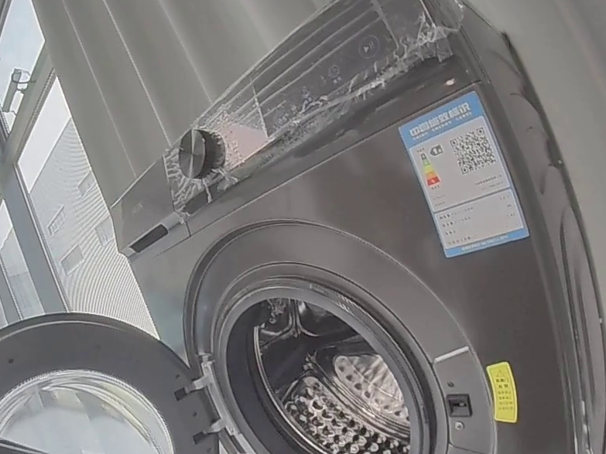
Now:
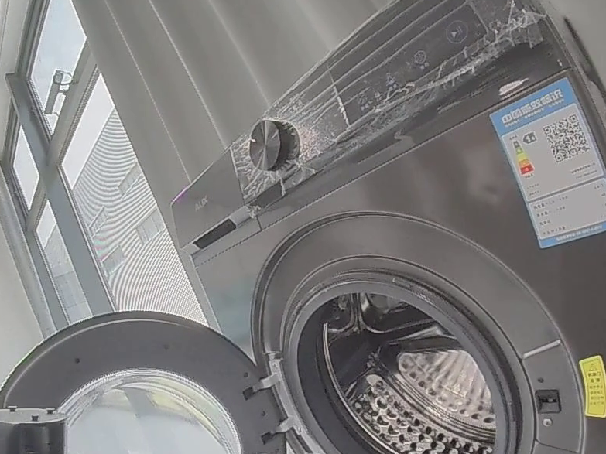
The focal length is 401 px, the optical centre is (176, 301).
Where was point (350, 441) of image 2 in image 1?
[280, 441]
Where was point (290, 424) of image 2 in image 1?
[223, 424]
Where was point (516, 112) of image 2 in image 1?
[424, 125]
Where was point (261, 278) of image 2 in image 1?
[191, 282]
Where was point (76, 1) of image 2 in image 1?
[36, 3]
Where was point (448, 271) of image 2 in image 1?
[361, 279]
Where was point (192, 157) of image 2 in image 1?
[141, 160]
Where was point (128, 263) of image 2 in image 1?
[86, 263]
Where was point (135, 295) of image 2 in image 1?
[92, 296]
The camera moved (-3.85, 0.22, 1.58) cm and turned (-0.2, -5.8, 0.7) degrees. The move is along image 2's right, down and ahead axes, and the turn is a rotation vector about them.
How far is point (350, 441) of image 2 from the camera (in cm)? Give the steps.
Same point in image 1: (280, 441)
Lens distortion: too large to triangulate
Estimated depth ≈ 56.8 cm
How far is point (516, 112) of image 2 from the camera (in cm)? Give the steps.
Same point in image 1: (424, 125)
Lens distortion: too large to triangulate
Estimated depth ≈ 22.2 cm
